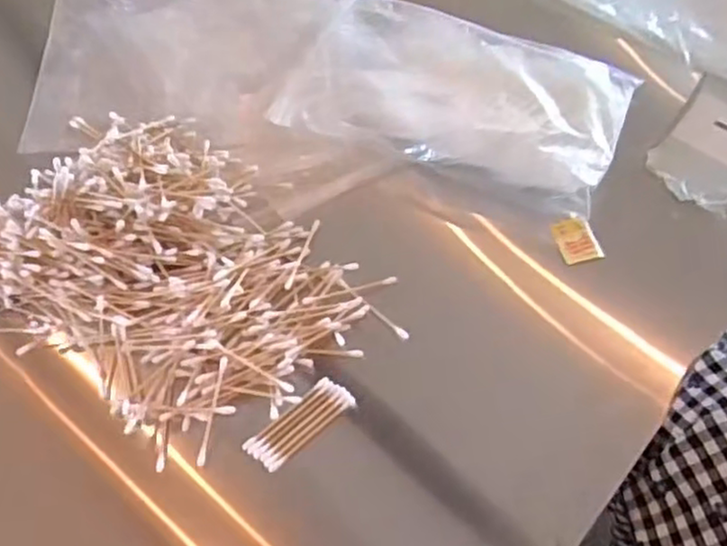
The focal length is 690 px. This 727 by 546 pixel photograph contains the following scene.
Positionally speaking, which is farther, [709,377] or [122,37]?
[122,37]

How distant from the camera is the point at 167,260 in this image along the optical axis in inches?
20.20

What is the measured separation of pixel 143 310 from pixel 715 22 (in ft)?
1.935

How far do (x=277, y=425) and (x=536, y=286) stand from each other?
0.262m

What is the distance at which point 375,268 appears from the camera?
641 millimetres

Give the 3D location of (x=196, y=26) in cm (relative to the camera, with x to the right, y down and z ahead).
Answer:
(-16.1, -23.8, 66.9)

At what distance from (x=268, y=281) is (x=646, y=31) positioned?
0.427 m

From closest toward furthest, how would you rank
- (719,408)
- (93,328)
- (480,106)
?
(719,408), (93,328), (480,106)

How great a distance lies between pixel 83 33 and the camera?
65.7 cm

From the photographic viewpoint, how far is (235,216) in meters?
0.542

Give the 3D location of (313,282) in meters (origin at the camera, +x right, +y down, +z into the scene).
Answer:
(-0.037, 0.007, 0.517)

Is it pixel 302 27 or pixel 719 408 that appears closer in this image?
pixel 719 408

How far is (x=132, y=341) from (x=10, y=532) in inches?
40.28

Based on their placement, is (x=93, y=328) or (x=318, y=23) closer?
(x=93, y=328)

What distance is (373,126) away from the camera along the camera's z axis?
1.886 ft

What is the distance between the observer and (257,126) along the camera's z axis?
59.3cm

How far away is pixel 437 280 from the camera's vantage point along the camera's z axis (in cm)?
63.4

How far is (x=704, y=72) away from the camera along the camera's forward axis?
2.067 ft

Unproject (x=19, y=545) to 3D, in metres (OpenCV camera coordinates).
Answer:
(-0.615, 0.487, 1.251)

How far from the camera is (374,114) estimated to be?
0.581m

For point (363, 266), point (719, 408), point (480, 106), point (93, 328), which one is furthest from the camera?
point (363, 266)

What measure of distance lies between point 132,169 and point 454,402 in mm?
347

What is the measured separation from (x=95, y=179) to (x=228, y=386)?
0.603 ft
